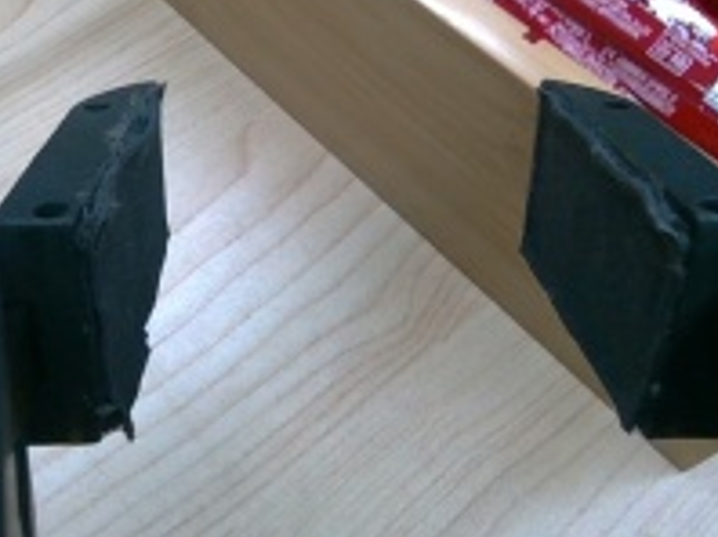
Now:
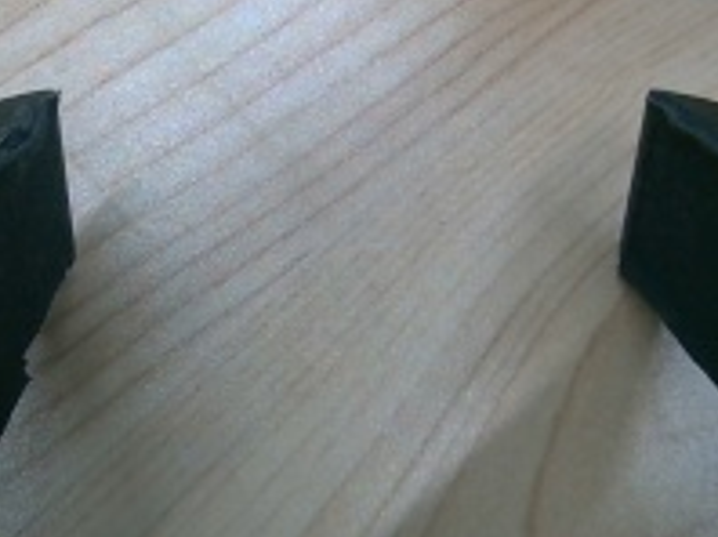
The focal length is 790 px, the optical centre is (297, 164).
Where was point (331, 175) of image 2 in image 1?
[249, 478]
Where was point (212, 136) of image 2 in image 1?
[179, 451]
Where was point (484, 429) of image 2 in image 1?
out of view
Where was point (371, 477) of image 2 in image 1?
out of view
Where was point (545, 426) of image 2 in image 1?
out of view
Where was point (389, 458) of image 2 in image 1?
out of view
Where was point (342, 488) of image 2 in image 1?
out of view
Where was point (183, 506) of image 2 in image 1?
out of view
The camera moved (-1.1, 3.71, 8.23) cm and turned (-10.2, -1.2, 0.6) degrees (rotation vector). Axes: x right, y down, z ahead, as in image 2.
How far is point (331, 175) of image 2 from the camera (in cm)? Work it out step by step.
Same point in image 1: (249, 478)
Lens distortion: small
Without the rotation = (249, 478) rotated by (10.2, 1.2, -0.6) degrees = (270, 325)
Parallax in y = 325 − 175 = 150 px
Pixels from centre = 325 − 164 = 161 px
Depth = (focal length × move down − pixels from centre × move ahead) / parallax = (790 × 3.71 − 161 × 8.23) / 150 = (2930.9 − 1325.03) / 150 = 1605.87 / 150 = 10.7 cm
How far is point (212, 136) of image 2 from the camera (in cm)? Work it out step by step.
Same point in image 1: (179, 451)
Lens distortion: small
Without the rotation = (179, 451) rotated by (10.2, 1.2, -0.6) degrees = (203, 300)
Parallax in y = 300 − 136 = 164 px
Pixels from centre = 300 − 164 = 136 px
Depth = (focal length × move down − pixels from centre × move ahead) / parallax = (790 × 3.71 − 136 × 8.23) / 164 = (2930.9 − 1119.28) / 164 = 1811.62 / 164 = 11.0 cm
